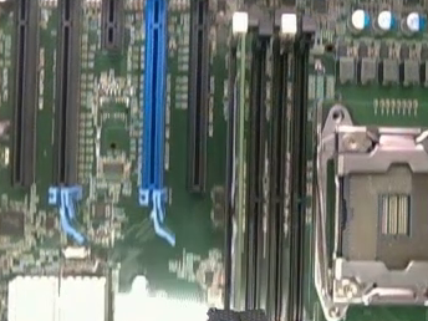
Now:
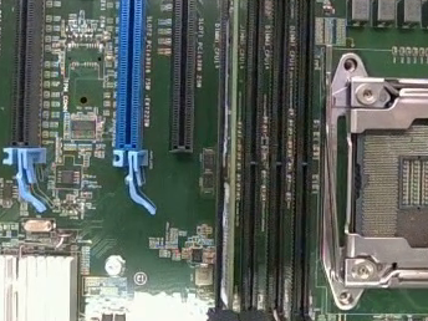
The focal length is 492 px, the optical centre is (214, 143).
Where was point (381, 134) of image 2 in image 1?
[364, 175]
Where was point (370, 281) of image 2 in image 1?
[354, 299]
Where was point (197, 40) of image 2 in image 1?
[209, 95]
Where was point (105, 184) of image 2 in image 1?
[131, 217]
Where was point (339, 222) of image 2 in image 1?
[328, 248]
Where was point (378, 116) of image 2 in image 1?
[361, 160]
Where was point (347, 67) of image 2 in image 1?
[335, 117]
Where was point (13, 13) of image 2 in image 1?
[54, 73]
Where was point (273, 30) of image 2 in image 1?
[273, 87]
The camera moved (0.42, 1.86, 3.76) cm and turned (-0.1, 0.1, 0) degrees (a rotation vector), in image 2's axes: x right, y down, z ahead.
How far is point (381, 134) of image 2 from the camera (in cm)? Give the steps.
Same point in image 1: (364, 175)
Lens distortion: small
Without the rotation = (364, 175) rotated by (0.1, -0.1, 0) degrees = (363, 174)
Shift in y = 174 - 134 = 40 px
Pixels from centre = 174 - 143 = 31 px
Depth = (focal length * move down - pixels from centre * move ahead) / shift = (492 * 1.86 - 31 * 3.76) / 40 = (915.12 - 116.56) / 40 = 798.56 / 40 = 20.0 cm
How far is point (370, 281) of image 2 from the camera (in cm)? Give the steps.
Same point in image 1: (354, 299)
Lens distortion: small
Without the rotation = (354, 299) rotated by (0.1, -0.1, 0) degrees = (353, 298)
Shift in x = 353 - 370 = -17 px
Pixels from centre = 353 - 214 = 139 px
Depth = (focal length * move right - pixels from centre * move ahead) / shift = (492 * 0.42 - 139 * 3.76) / (-17) = (206.64 - 522.64) / (-17) = -316 / (-17) = 18.6 cm
